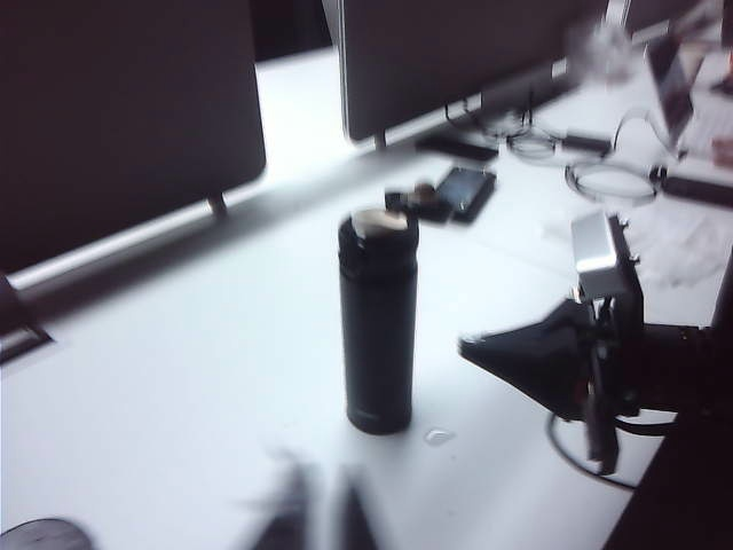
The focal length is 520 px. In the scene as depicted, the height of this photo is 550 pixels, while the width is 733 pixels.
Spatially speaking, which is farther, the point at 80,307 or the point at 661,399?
the point at 80,307

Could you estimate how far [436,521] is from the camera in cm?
41.5

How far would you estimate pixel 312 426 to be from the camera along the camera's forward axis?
0.491 m

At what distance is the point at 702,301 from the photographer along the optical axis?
0.651 metres

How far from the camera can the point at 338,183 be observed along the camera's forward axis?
3.086ft

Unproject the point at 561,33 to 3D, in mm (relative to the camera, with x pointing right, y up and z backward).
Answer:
(482, 630, -1358)

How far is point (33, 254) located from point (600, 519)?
69.5 cm

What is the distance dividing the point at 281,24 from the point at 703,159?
149.3 cm

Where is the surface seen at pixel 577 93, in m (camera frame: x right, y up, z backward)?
(0.548, 0.498, -1.422)

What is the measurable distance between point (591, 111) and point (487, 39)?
0.331m

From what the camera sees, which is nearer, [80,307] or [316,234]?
[80,307]

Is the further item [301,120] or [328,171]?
[301,120]

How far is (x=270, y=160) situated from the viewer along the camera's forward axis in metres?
1.027

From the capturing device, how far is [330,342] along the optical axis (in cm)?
58.8

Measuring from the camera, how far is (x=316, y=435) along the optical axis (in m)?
0.483

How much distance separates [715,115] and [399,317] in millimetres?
1152

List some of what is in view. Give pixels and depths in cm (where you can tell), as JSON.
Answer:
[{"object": "small water drop", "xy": [439, 437]}, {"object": "phone", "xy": [464, 189], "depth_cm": 86.0}]

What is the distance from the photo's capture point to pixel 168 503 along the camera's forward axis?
0.429 m
